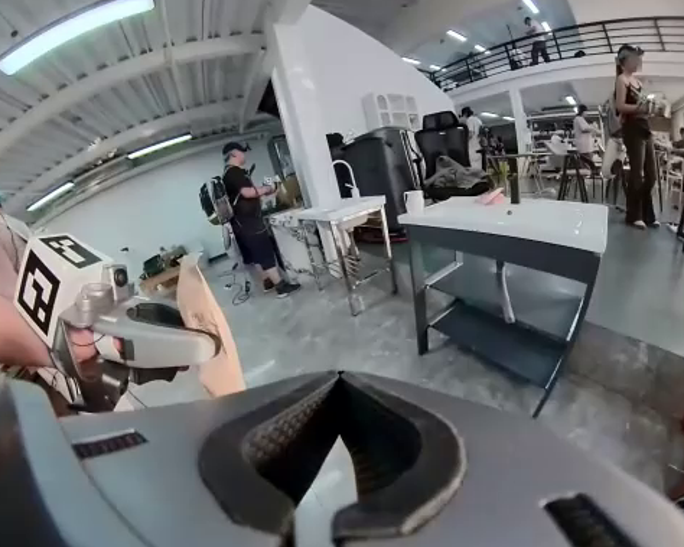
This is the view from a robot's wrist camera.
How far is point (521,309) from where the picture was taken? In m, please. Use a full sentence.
Measured from the camera, point (521,309) is 0.685 m away.
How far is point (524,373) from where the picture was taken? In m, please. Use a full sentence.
Measured from the camera, point (524,373) is 0.691 m away.
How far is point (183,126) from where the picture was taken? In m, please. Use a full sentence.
Measured from the camera, point (183,126) is 2.918 m away.
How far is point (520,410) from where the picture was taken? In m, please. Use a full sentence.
Measured from the camera, point (520,410) is 0.710 m away.
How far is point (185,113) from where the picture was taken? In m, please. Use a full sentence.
Measured from the camera, point (185,113) is 2.655 m away.
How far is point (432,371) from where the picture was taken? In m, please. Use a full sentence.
Measured from the camera, point (432,371) is 1.058 m away.
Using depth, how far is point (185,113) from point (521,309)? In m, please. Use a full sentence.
From point (185,113) to point (521,309) it is 4.721 m.
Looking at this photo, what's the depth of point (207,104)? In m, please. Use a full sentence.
Seen from the camera, point (207,104) lies at a depth of 2.779 m.
